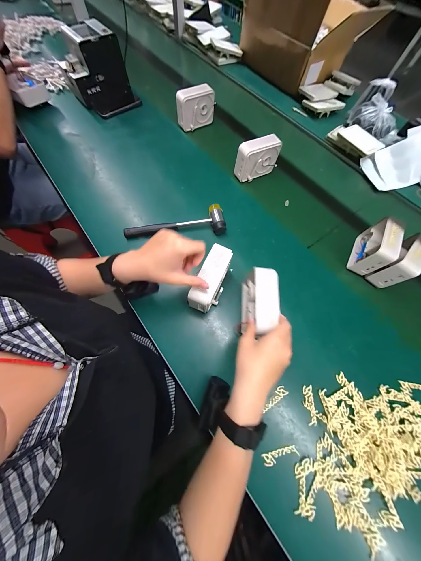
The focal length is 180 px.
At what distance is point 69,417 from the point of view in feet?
0.463

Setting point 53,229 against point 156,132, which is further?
point 53,229

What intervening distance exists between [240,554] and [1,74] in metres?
1.328

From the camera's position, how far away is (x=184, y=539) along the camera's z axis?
0.203 meters

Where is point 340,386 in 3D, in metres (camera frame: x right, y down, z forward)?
(0.258, 0.210, 0.353)

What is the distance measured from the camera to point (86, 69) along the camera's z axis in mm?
580

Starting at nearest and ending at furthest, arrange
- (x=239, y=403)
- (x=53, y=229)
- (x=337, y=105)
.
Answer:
(x=239, y=403)
(x=337, y=105)
(x=53, y=229)

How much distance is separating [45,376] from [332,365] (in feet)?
1.508

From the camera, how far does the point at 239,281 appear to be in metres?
0.431

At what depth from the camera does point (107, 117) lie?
633mm

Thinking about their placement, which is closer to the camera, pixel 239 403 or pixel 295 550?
pixel 239 403

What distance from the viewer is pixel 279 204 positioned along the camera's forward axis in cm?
54.0

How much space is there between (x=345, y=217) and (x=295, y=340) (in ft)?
1.373

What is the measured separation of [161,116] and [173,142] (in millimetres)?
141

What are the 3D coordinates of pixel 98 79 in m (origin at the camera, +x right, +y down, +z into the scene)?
(-0.383, -0.685, 0.608)

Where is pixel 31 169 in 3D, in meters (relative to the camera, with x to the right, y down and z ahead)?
(-0.765, -0.476, 0.761)

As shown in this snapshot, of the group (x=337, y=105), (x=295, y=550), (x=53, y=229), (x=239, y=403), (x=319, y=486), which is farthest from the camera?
(x=53, y=229)

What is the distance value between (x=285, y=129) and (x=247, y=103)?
0.210 meters

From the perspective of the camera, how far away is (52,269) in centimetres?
31.3

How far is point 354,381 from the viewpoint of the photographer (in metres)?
0.357

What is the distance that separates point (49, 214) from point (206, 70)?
40.41 inches

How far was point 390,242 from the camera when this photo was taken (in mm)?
389

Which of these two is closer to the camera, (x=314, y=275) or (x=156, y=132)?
(x=314, y=275)
